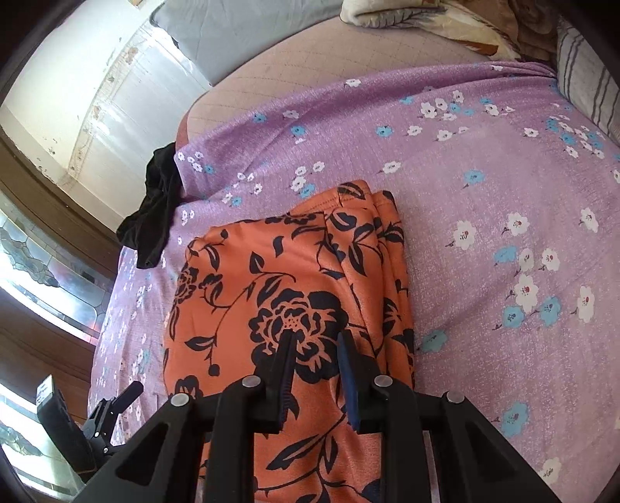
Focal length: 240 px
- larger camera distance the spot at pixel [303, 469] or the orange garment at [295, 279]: the orange garment at [295, 279]
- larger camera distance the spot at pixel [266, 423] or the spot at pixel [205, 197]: the spot at pixel [205, 197]
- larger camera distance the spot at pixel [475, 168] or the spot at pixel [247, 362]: the spot at pixel [475, 168]
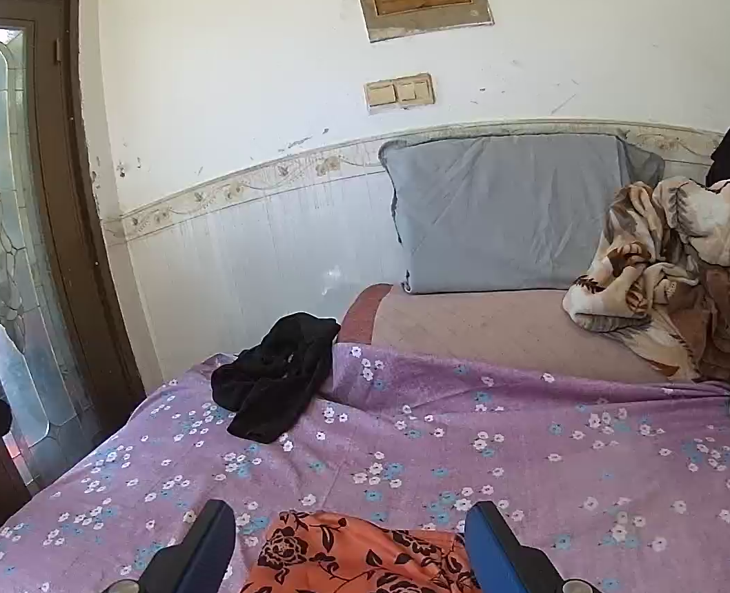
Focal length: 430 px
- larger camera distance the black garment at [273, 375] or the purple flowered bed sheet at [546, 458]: the black garment
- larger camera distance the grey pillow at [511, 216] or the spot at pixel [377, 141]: the spot at pixel [377, 141]
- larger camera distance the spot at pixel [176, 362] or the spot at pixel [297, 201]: the spot at pixel [176, 362]
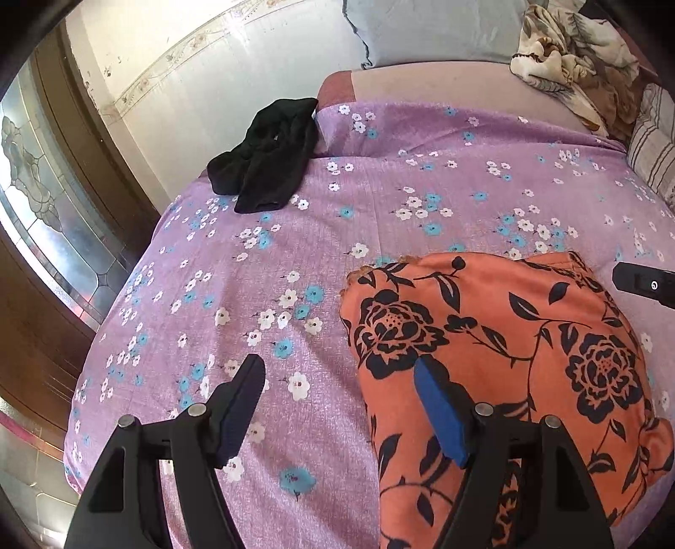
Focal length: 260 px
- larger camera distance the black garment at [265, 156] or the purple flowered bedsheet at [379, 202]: the black garment
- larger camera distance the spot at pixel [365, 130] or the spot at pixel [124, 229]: the spot at pixel [124, 229]
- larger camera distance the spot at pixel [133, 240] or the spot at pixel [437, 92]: the spot at pixel [133, 240]
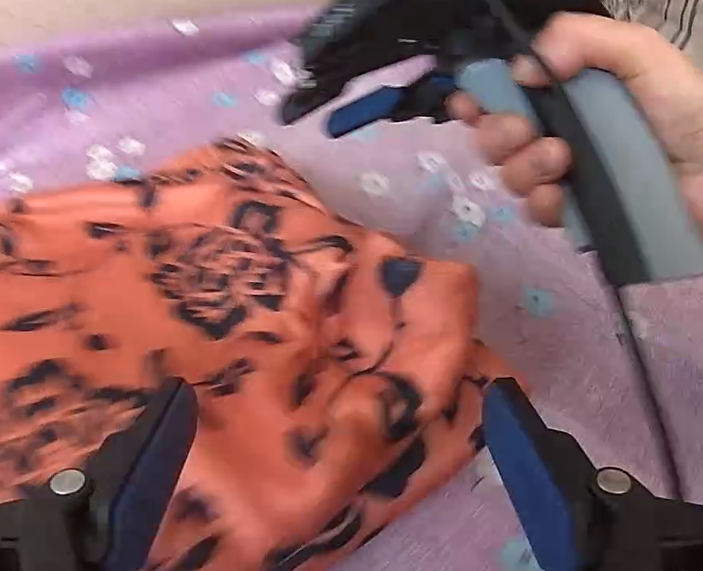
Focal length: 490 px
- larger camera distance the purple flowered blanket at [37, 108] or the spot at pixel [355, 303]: the purple flowered blanket at [37, 108]
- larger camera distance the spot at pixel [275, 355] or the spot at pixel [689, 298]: the spot at pixel [689, 298]
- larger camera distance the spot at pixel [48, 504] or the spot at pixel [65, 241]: the spot at pixel [65, 241]
